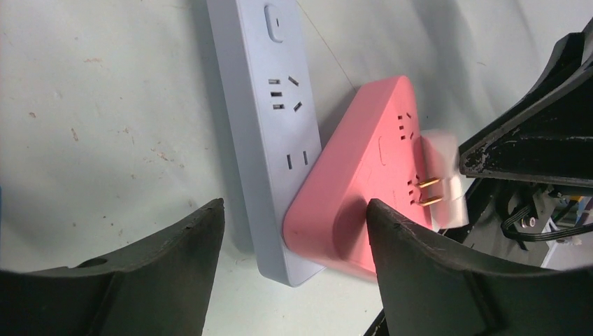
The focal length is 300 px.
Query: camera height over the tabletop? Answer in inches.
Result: Approx. 6.9 inches.
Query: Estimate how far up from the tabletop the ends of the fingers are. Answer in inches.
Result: Approx. 1.6 inches.
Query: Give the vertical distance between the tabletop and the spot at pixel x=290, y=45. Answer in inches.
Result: Approx. 1.1 inches.
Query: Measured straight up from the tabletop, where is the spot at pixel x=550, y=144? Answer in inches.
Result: Approx. 3.7 inches.
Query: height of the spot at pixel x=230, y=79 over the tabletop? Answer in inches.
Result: Approx. 1.2 inches.
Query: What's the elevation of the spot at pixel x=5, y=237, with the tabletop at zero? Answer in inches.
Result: Approx. 0.0 inches.
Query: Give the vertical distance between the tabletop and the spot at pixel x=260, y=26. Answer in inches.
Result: Approx. 1.3 inches.
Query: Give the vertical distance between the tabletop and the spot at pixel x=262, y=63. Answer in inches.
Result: Approx. 1.3 inches.
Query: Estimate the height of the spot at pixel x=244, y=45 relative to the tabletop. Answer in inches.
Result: Approx. 1.5 inches.
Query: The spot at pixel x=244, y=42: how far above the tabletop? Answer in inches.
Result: Approx. 1.4 inches.
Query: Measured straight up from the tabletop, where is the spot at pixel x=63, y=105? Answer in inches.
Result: Approx. 0.0 inches.
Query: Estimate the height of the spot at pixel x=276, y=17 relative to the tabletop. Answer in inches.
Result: Approx. 1.3 inches.
